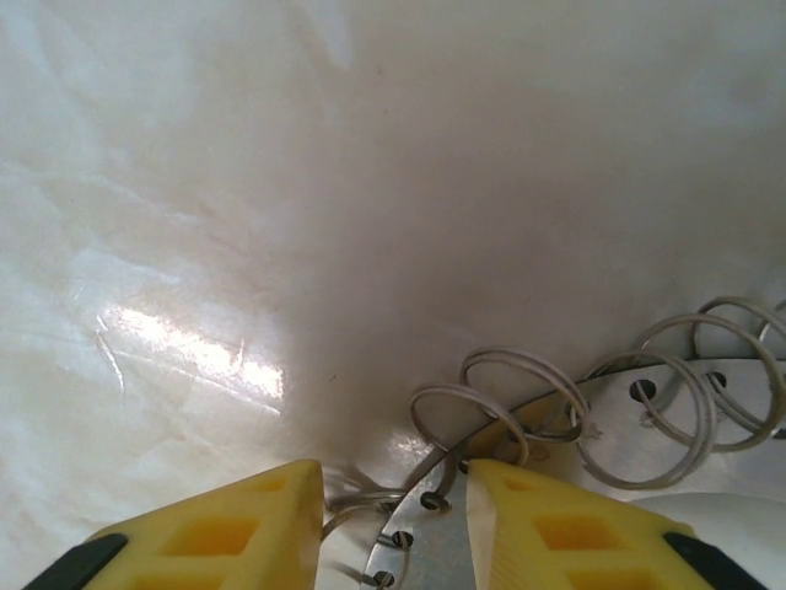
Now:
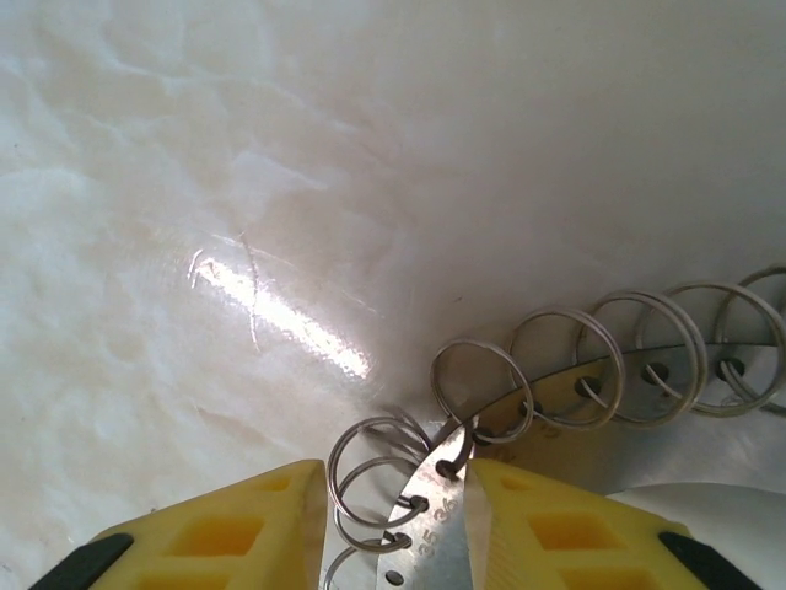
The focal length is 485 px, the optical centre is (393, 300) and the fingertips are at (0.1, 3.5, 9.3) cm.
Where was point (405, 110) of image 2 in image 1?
[249, 197]
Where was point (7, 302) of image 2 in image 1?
out of view
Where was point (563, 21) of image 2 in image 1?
[390, 103]
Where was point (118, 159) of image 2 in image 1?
out of view
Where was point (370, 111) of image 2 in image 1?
[211, 201]
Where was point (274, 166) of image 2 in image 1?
[119, 262]
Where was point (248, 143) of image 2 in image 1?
[87, 240]
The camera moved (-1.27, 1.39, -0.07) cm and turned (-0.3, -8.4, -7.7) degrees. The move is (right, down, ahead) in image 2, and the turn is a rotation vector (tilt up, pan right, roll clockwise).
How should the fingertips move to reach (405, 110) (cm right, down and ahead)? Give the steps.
Match in image 1: (249, 197)
Lens distortion: small
With the camera's turn undone = (249, 197) rotated by (0.3, 8.4, 7.7) degrees = (338, 184)
Disparity in y = 184 - 110 = 74 px
Pixels from centre = 184 - 300 = -116 px
Depth = (focal length × move down - pixels from centre × move ahead) / disparity = (485 × 1.39 - (-116) × (-0.07)) / 74 = (674.15 - 8.12) / 74 = 666.03 / 74 = 9.0 cm
Right of the camera = (x - centre x) × depth / focal length = (405 - 393) × 9.0 / 485 = 0.2 cm
Down from the camera = (y - centre y) × depth / focal length = (110 - 300) × 9.0 / 485 = -3.5 cm
Offset = (right, down, depth) - fingertips = (0.2, -3.5, 9.0) - (0.1, 3.5, 9.3) = (0.1, -7.0, -0.3) cm
Between the fingers? no
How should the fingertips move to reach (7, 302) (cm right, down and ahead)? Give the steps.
Match in image 1: out of view, so can't triangulate
Depth ≈ 13.5 cm
Right of the camera ≈ -10.9 cm
Down from the camera ≈ 0.1 cm
Offset = (right, down, depth) - fingertips = (-10.9, 0.1, 13.5) - (0.1, 3.5, 9.3) = (-11.0, -3.4, 4.2) cm
Between the fingers? no
